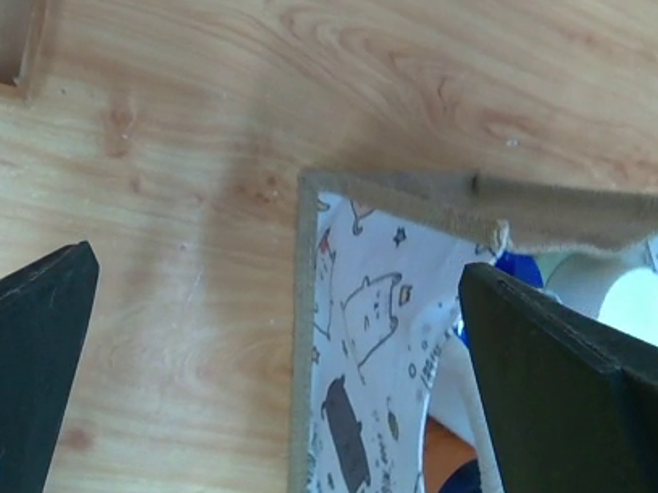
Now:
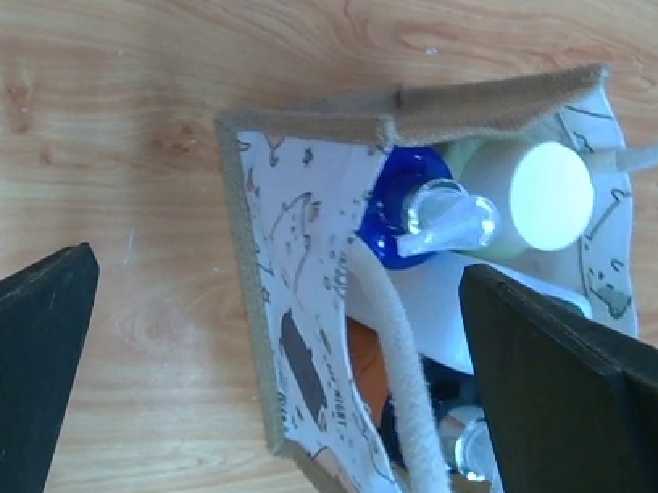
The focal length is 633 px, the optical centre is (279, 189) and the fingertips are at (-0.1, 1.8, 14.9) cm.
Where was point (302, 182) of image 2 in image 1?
[391, 261]
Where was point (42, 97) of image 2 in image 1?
[143, 127]
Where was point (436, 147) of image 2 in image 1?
[537, 255]
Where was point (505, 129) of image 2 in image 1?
[604, 248]
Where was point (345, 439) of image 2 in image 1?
out of view
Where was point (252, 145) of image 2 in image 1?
[332, 208]
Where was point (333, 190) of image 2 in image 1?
[429, 279]
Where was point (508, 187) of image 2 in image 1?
[599, 305]
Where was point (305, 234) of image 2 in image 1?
[392, 315]
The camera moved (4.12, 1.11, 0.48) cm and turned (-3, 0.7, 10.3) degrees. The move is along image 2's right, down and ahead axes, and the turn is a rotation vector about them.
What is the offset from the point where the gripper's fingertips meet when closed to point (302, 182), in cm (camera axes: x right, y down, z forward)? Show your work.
Match in image 1: (391, 261)
Lens distortion: small
With the camera's turn undone = (391, 261) rotated by (3, -0.7, -10.3) degrees = (391, 207)
Parallax in x = 391 - 302 = 89 px
Pixels from centre = 391 - 279 = 112 px
Depth = (focal length * move right - pixels from centre * move ahead) / parallax = (633 * 4.12 - 112 * 0.48) / 89 = (2607.96 - 53.76) / 89 = 2554.2 / 89 = 28.7 cm
Right of the camera = (x - centre x) * depth / focal length = (302 - 279) * 28.7 / 633 = 1.0 cm
Down from the camera = (y - centre y) * depth / focal length = (182 - 189) * 28.7 / 633 = -0.3 cm
From the fingertips = (right, down, depth) - fingertips = (1.0, -0.3, 28.7) - (-0.1, 1.8, 14.9) = (1.1, -2.1, 13.8) cm
Is that point where the fingertips would close? no
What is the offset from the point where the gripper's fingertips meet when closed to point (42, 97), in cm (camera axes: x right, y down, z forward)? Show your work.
Match in image 1: (143, 127)
Lens distortion: small
With the camera's turn undone = (143, 127) rotated by (3, -0.7, -10.3) degrees = (122, 120)
Parallax in x = 122 - 42 = 80 px
Pixels from centre = 122 - 279 = -157 px
Depth = (focal length * move right - pixels from centre * move ahead) / parallax = (633 * 4.12 - (-157) * 0.48) / 80 = (2607.96 - (-75.36)) / 80 = 2683.32 / 80 = 33.5 cm
Right of the camera = (x - centre x) * depth / focal length = (42 - 279) * 33.5 / 633 = -12.5 cm
Down from the camera = (y - centre y) * depth / focal length = (97 - 189) * 33.5 / 633 = -4.9 cm
From the fingertips = (right, down, depth) - fingertips = (-12.5, -4.9, 33.5) - (-0.1, 1.8, 14.9) = (-12.4, -6.7, 18.6) cm
Is that point where the fingertips would close? no
